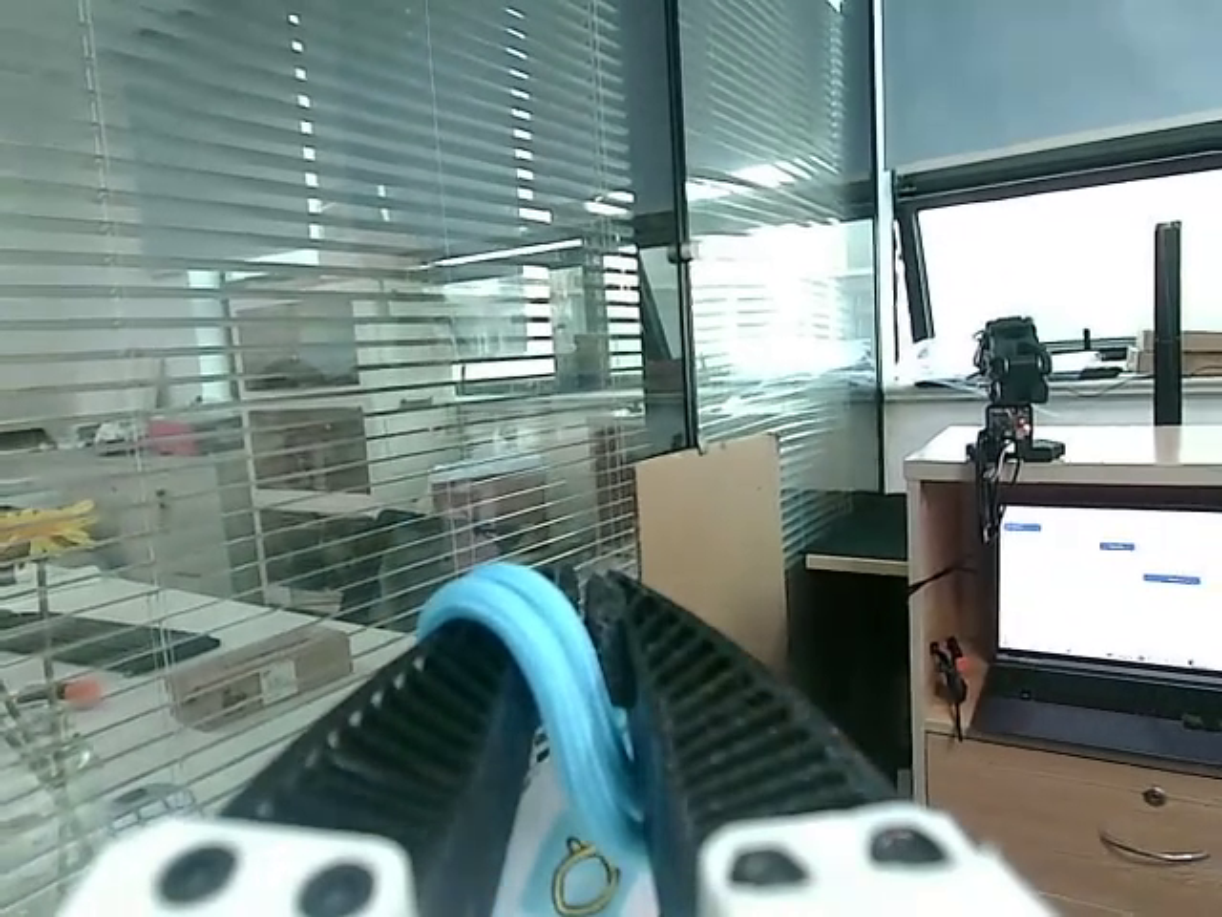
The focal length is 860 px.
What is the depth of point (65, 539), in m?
0.657
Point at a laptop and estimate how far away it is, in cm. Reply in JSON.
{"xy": [1106, 610], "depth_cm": 134.5}
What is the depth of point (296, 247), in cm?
83.1
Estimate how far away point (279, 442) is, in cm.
81.2
